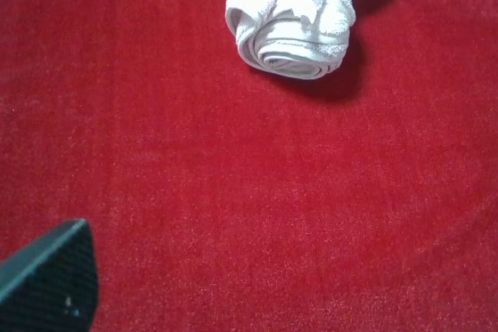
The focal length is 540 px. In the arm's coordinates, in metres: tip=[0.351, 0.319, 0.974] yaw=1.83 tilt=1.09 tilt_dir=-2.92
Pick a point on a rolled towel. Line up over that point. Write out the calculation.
Rolled towel: pixel (297, 4)
Where the gripper would land: below the image
Offset right in the image ≈ 0.012 m
Offset up in the image ≈ 0.232 m
Image right, in the arm's axes = (cos(yaw), sin(yaw)) = (cos(1.83), sin(1.83)) = (-0.256, 0.967)
Image up, in the arm's axes = (-sin(yaw), cos(yaw)) = (-0.967, -0.256)
Move = offset right · image right + offset up · image up = 0.012 · (-0.256, 0.967) + 0.232 · (-0.967, -0.256) = (-0.227, -0.048) m
Target = tip + move = (0.351, 0.319) + (-0.227, -0.048) = (0.124, 0.271) m
Distance to move = √((-0.227)² + (-0.048)²) = 0.232 m
Lined up before moving (within 0.02 m)? 0.232 ≥ 0.02, so no
